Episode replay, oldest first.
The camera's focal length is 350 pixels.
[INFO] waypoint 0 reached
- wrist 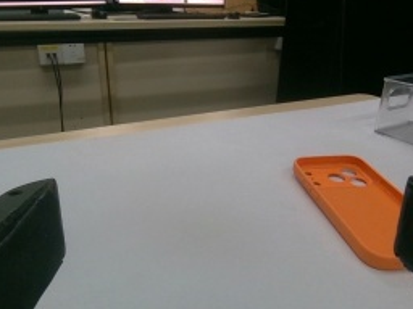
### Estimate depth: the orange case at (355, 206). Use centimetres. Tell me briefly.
About 30.6 centimeters from the camera.

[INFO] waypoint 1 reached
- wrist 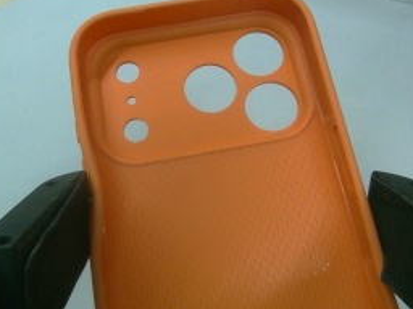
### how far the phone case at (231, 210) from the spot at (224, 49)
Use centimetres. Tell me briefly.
Best guess: 4.9 centimeters.

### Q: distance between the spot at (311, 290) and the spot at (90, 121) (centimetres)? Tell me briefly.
I'd say 7.4 centimeters.

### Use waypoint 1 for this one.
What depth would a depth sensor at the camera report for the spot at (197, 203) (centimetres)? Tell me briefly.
Close to 9.4 centimeters.

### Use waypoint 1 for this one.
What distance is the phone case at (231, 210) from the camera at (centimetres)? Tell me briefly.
Estimated at 9.4 centimeters.

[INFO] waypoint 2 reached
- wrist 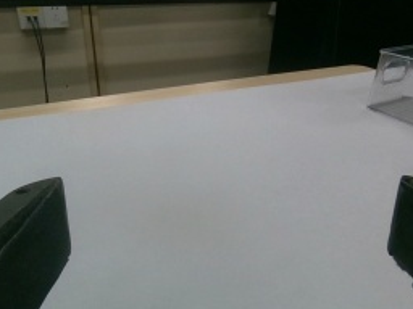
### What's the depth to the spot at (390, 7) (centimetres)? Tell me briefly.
123.8 centimeters, roughly.

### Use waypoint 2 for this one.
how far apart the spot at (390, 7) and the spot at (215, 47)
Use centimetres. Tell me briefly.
The distance is about 78.3 centimeters.

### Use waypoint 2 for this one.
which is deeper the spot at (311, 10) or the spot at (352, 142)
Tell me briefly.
The spot at (311, 10) is deeper.

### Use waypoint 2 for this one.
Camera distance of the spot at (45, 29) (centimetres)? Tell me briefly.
Around 131.8 centimeters.

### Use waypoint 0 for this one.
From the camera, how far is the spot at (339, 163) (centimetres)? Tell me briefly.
About 37.5 centimeters from the camera.

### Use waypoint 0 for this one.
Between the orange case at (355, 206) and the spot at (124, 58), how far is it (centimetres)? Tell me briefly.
138.9 centimeters or so.

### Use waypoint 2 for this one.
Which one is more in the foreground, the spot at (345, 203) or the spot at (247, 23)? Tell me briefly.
The nearer one is the spot at (345, 203).

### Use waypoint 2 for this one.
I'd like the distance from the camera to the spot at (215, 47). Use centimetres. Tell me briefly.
About 175.2 centimeters from the camera.

